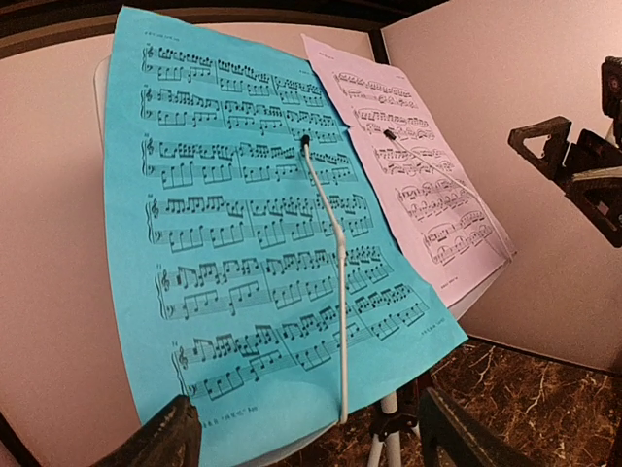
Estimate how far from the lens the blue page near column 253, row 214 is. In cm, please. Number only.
20.1
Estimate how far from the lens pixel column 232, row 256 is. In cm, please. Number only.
18.2
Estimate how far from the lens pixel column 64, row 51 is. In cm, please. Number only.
43.6
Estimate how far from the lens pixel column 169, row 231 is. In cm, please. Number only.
16.7
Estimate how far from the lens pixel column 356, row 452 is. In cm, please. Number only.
59.6
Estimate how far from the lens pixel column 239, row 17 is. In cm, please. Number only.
255.6
